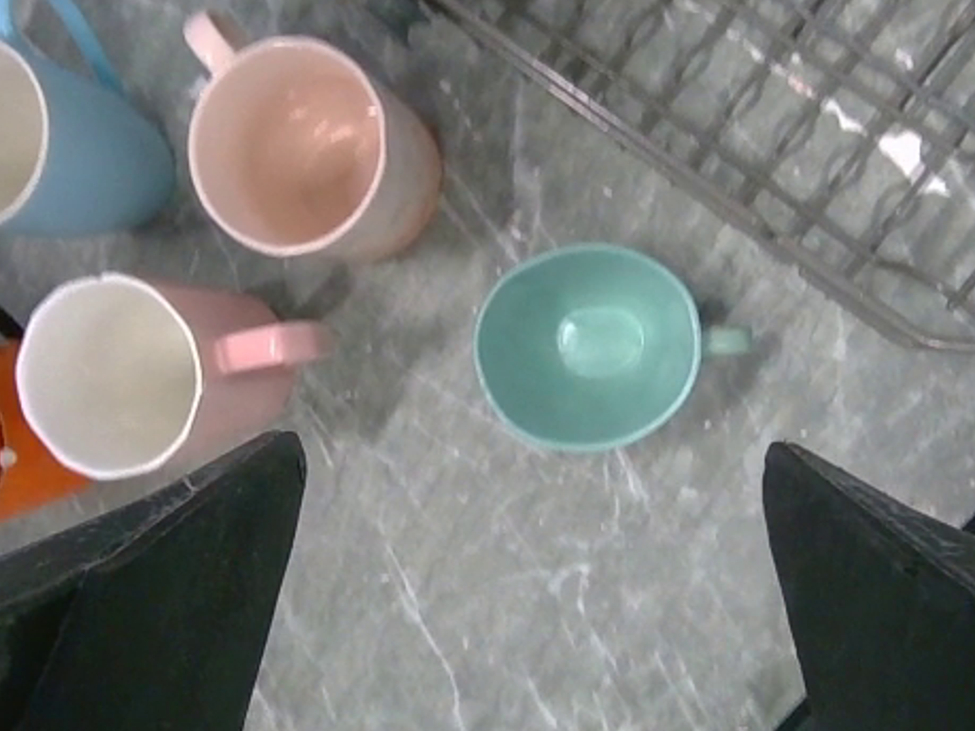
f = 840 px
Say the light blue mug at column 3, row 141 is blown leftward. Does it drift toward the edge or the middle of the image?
the edge
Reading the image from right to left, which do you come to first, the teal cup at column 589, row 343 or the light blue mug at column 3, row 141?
the teal cup
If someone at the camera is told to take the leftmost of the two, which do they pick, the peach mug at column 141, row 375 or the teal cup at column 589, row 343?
the peach mug
